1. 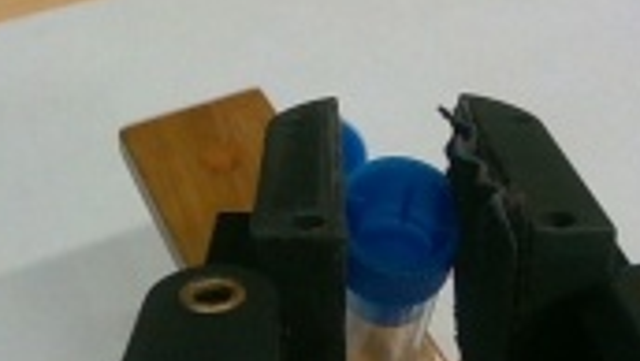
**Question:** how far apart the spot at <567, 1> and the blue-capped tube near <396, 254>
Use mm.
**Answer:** Approx. 300 mm.

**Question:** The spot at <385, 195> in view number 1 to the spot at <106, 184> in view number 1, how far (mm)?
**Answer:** Approx. 202 mm.

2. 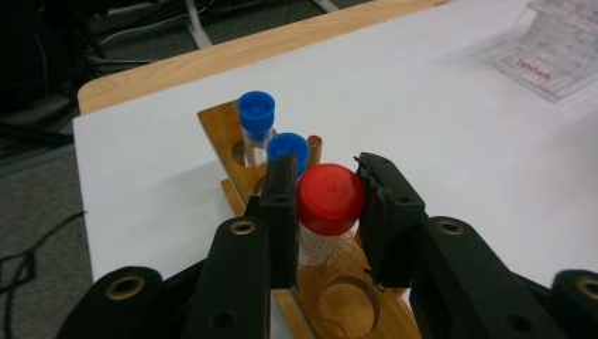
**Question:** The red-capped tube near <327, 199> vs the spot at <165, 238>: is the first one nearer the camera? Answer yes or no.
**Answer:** Yes.

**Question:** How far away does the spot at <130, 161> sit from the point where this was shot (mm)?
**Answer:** Approx. 275 mm.

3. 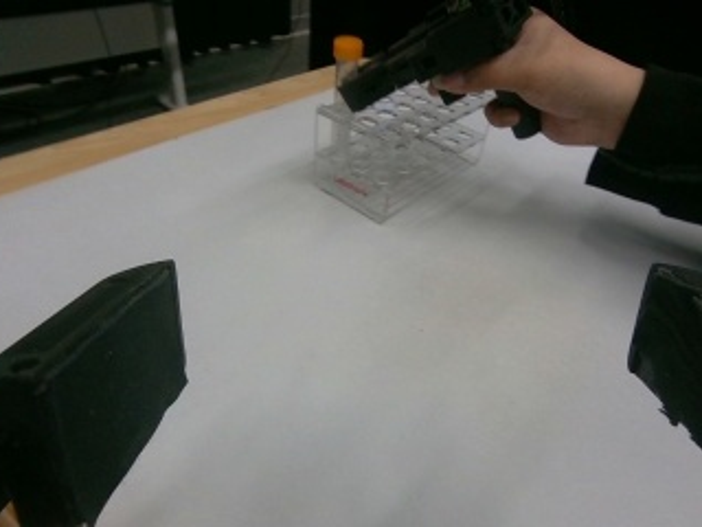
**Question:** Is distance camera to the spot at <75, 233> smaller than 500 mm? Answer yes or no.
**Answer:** Yes.

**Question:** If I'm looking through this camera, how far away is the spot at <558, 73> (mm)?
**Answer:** Approx. 311 mm.

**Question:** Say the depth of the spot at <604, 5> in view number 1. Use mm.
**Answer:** Approx. 362 mm.

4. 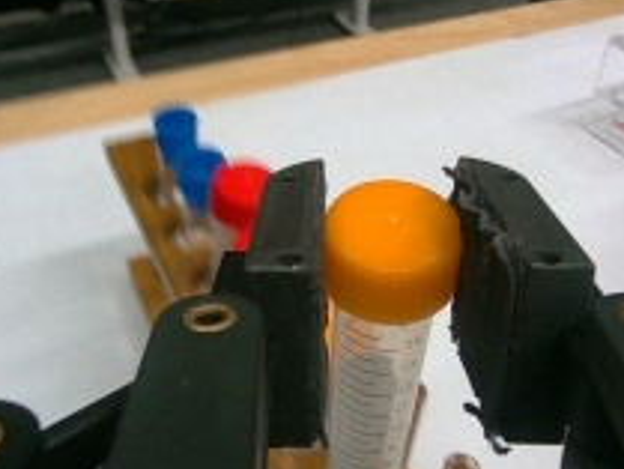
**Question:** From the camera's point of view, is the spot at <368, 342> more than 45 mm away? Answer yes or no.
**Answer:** Yes.

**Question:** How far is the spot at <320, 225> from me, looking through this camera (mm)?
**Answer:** Approx. 89 mm.

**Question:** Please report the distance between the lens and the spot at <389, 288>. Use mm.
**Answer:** Approx. 88 mm.

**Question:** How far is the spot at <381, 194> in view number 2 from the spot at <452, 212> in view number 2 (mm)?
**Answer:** Approx. 191 mm.

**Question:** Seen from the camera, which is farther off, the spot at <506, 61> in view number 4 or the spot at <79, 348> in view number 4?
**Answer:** The spot at <506, 61> in view number 4.

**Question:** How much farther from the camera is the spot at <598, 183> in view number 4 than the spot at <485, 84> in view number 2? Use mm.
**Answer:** 84 mm.

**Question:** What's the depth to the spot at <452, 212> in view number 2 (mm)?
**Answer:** Approx. 238 mm.

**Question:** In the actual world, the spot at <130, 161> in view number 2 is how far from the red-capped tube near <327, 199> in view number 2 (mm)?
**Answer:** Approx. 246 mm.

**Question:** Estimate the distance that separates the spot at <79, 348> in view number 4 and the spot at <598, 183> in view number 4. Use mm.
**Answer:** Approx. 331 mm.

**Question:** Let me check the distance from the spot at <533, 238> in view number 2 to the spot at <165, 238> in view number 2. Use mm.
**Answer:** Approx. 273 mm.

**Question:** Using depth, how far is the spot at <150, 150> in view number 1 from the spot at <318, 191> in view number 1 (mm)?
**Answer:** Approx. 103 mm.

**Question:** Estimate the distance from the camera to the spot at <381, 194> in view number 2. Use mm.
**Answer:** Approx. 78 mm.

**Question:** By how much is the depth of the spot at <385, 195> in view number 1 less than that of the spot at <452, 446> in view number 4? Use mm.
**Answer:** 179 mm.

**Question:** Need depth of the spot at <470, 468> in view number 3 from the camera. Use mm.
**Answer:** Approx. 238 mm.

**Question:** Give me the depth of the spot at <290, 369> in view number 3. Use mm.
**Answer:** Approx. 275 mm.

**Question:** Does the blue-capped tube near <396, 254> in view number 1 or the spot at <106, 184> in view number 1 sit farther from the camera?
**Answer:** The spot at <106, 184> in view number 1.

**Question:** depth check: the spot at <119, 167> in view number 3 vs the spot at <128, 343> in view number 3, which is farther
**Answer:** The spot at <119, 167> in view number 3.

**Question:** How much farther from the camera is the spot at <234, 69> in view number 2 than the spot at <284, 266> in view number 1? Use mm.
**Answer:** 283 mm.

